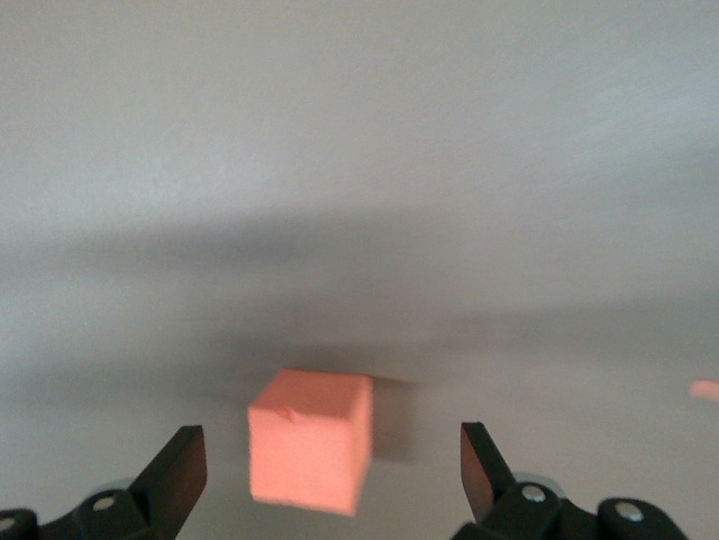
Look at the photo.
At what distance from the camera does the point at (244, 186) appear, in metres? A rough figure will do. Maybe 0.30 metres.
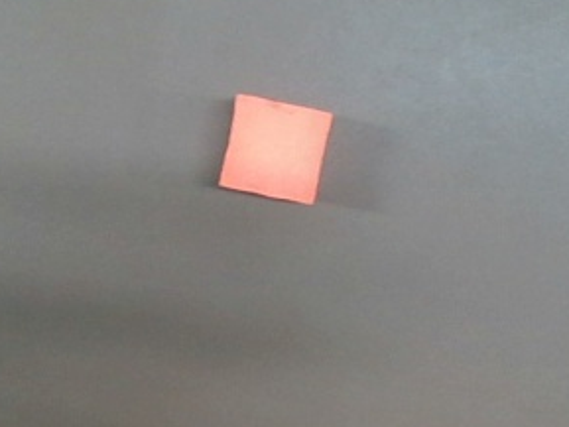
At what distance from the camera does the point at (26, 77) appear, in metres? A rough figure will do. Maybe 0.57 metres.
